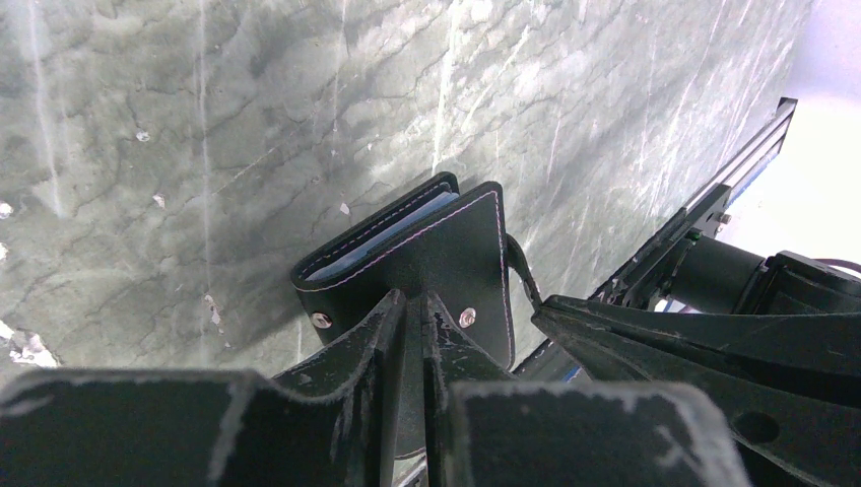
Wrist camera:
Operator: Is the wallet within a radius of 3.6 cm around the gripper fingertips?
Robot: Yep.
